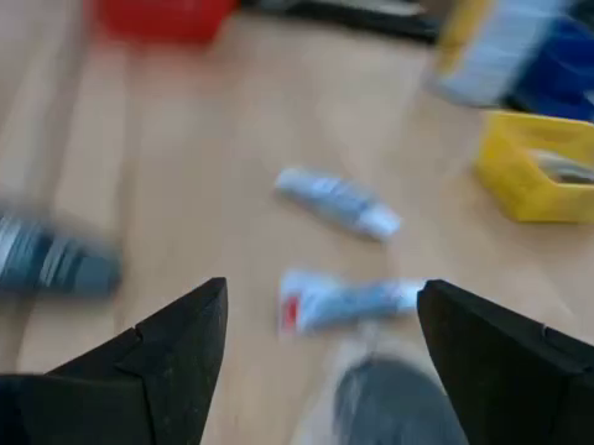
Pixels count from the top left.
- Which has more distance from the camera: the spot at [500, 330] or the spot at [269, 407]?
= spot at [269, 407]
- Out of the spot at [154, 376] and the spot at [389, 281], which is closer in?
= spot at [154, 376]
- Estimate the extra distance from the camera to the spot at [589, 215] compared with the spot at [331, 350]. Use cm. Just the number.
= 15.8
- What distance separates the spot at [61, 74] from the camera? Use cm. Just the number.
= 34.4
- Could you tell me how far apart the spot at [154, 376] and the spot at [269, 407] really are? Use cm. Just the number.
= 16.1
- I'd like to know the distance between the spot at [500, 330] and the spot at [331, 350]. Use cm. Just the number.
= 17.2
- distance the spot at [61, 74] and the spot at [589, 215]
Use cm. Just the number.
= 50.6
